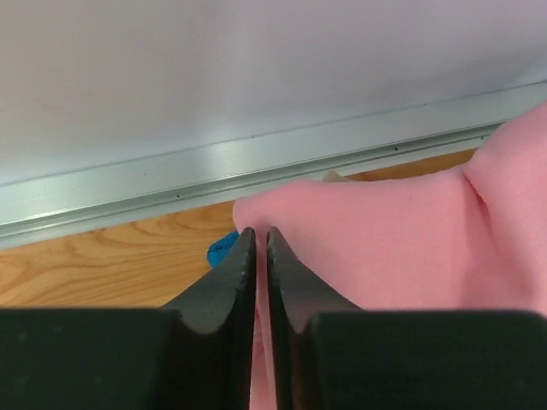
depth from camera for the spot at pixel (119, 104)
Give it in inches. Round it.
Answer:
6
Now find how far the spot at pixel (119, 104) is from the spot at pixel (168, 263). Give it in inches. Round it.
Answer:
3
What's the depth to the spot at pixel (255, 75) (inches)? Round it.
Answer:
7
Which object, the spot at pixel (168, 263) or the spot at pixel (441, 112), has more distance to the camera?
Answer:
spot at pixel (441, 112)
Would you say the spot at pixel (149, 111) or the spot at pixel (213, 49) is farther from the camera?
Answer:
spot at pixel (149, 111)
